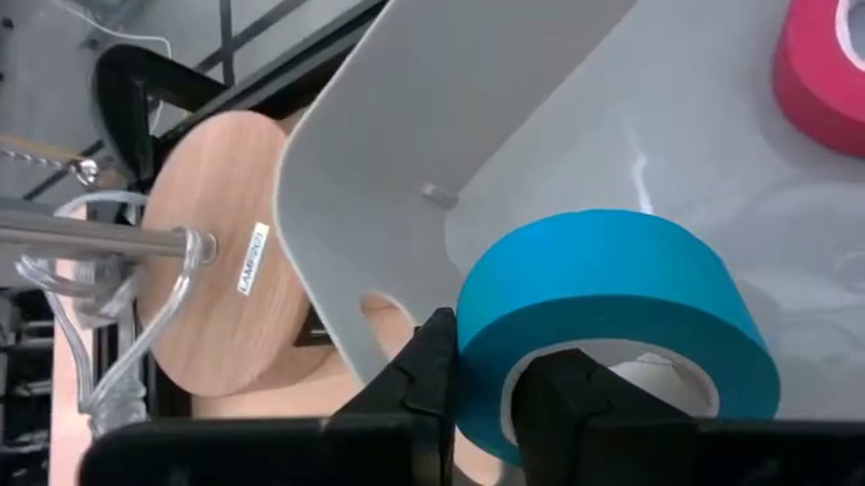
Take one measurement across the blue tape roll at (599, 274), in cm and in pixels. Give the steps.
Real size ≈ 5.0 cm
Edges: (459, 353), (742, 301)
Size in pixels = √((742 - 459)² + (353 - 301)²) = 288 px
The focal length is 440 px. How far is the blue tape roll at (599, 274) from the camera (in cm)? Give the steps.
Depth = focal length × real size / size in pixels = 440 × 5.0 / 288 = 7.6 cm
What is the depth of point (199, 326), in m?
0.20
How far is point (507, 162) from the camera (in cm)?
16.3
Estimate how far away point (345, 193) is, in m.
0.12
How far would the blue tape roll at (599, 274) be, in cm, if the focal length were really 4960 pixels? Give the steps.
Depth = focal length × real size / size in pixels = 4960 × 5.0 / 288 = 86.1 cm
